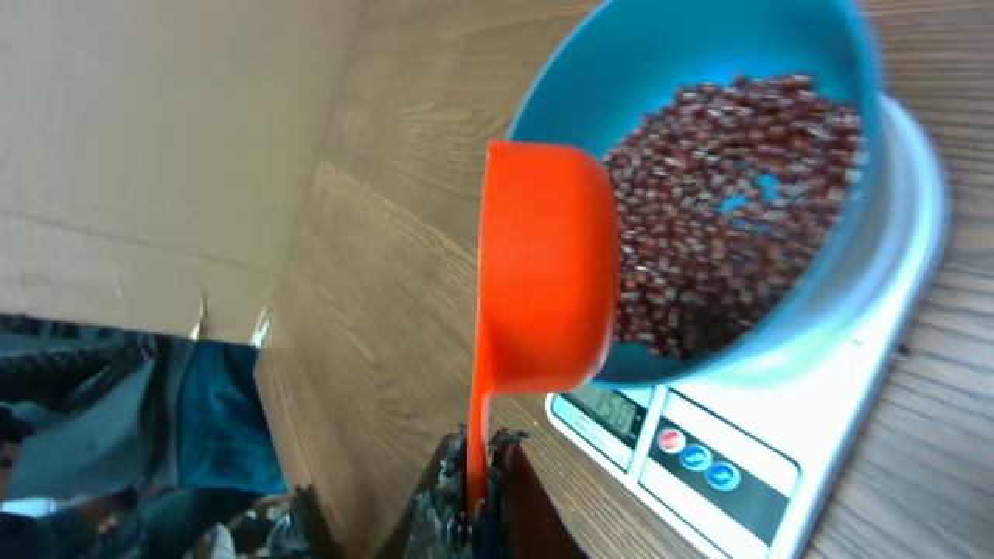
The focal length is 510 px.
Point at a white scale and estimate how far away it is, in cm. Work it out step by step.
Position in the image: (722, 443)
Edges: (644, 502), (944, 233)
Span in the image = sqrt((944 - 644)^2 + (502 - 233)^2) = 403 px
Actual span ≈ 17.4 cm
Depth = focal length * actual span / span in the image = 510 * 17.4 / 403 = 22.0 cm
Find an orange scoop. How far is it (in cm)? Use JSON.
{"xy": [547, 297], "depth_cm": 10.1}
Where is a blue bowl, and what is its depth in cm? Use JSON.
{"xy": [649, 45], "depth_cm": 23.4}
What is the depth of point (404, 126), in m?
0.630
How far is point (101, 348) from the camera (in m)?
0.231
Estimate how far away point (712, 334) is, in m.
0.207
